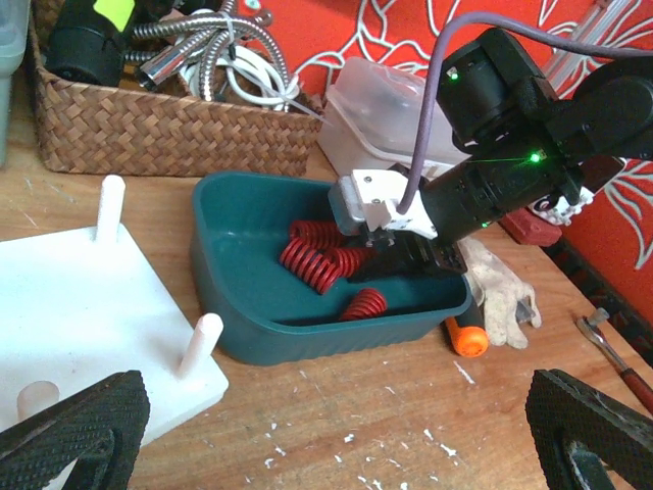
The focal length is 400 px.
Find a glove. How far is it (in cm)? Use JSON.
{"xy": [497, 288], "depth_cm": 45.8}
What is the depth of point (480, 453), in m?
0.325
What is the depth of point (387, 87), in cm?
48.0
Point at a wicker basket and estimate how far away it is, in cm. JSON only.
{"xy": [96, 130], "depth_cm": 31.9}
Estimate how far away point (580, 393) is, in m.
0.076
